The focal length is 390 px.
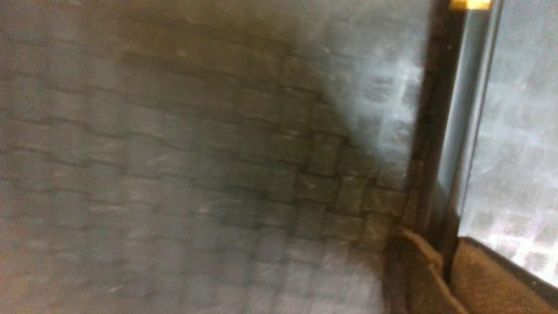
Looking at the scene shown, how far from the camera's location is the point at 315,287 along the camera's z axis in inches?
5.32
